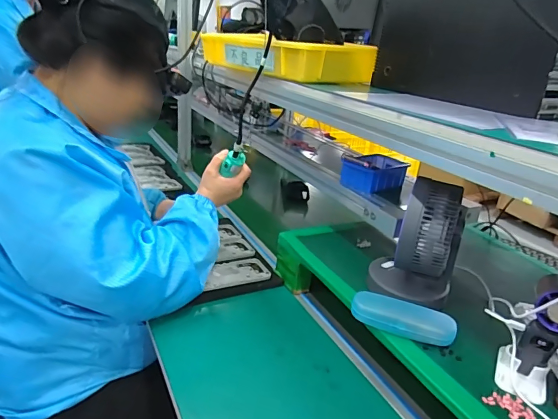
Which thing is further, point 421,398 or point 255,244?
point 255,244

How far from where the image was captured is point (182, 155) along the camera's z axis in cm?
151.7

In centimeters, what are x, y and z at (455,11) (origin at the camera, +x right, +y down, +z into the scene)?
(32.4, -36.3, 72.9)

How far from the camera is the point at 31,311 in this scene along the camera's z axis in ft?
2.179

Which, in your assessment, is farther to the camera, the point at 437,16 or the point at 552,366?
the point at 437,16

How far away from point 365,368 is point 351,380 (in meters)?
0.045

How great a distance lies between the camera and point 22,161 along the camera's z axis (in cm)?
57.9

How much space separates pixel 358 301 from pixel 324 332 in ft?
0.494

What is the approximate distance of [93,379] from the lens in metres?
0.732

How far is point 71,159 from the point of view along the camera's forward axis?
0.597 meters

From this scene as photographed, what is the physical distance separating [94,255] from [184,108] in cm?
94.2

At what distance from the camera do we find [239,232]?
1.046m

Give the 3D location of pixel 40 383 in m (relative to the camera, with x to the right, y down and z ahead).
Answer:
(-0.424, 0.309, 0.707)

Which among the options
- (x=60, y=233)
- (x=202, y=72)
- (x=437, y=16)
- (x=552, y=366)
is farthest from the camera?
(x=202, y=72)

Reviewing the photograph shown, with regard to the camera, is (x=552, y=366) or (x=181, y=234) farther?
(x=181, y=234)

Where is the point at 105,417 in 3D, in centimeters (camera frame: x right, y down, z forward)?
(-35.1, 41.9, 80.1)

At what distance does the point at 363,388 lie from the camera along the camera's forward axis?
62.5 centimetres

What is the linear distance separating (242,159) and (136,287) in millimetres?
314

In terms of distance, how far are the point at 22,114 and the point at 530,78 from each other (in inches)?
32.10

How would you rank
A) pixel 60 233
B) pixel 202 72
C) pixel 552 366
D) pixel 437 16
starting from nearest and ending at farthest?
pixel 552 366 → pixel 60 233 → pixel 437 16 → pixel 202 72

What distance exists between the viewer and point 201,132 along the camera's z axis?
1.898m

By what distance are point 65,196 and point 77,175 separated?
0.119 ft

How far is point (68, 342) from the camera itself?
0.694 m
